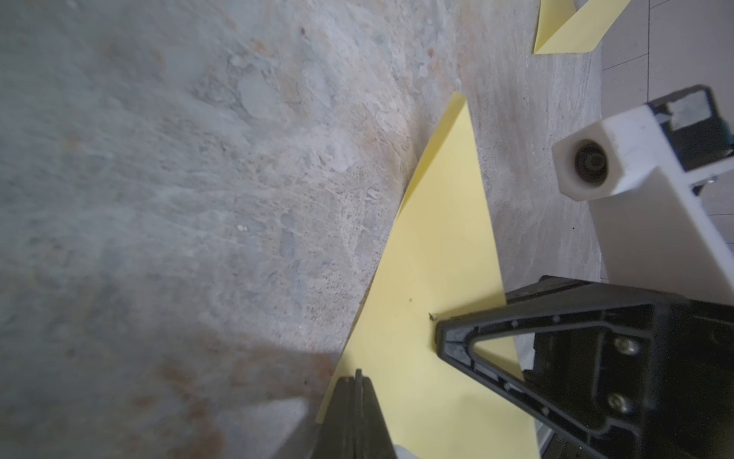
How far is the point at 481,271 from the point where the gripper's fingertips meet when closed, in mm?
75

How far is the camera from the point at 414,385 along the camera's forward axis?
0.115 m

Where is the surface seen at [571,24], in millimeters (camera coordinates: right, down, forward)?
(181, -169, 216)

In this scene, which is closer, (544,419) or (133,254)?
(133,254)

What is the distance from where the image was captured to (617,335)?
3.93 inches

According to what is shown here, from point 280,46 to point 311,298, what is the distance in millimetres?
73

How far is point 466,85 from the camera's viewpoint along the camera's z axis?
0.463ft

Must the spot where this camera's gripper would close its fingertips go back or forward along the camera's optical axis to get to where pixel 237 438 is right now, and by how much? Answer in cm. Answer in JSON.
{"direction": "back", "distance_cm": 2.5}

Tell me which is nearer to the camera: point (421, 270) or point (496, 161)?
point (421, 270)

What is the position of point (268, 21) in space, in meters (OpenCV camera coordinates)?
(-0.025, -0.059, 0.074)

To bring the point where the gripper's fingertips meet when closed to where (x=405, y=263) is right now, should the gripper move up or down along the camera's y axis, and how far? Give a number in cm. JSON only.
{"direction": "up", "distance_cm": 4.1}

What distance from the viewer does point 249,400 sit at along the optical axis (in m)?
0.072

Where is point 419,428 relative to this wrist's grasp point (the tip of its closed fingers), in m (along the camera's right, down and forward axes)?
(0.028, 0.031, 0.022)

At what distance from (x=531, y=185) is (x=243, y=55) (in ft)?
0.705

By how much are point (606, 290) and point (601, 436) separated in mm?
53

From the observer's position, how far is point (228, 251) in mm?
68

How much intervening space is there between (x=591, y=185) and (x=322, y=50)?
0.114 m

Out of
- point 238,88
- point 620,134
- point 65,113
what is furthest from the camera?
point 620,134

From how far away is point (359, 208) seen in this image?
0.095 m

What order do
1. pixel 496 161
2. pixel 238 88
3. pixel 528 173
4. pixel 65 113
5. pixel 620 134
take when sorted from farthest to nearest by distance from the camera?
pixel 528 173
pixel 496 161
pixel 620 134
pixel 238 88
pixel 65 113

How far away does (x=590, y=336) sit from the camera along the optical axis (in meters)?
0.105

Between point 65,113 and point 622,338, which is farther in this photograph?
point 622,338

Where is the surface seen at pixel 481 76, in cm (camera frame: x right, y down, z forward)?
(7.4, -9.0, 15.2)

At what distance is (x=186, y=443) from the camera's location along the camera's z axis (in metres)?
0.063

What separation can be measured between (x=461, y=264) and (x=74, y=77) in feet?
0.436

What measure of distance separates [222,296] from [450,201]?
0.097 m

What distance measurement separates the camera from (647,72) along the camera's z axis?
14.65 inches
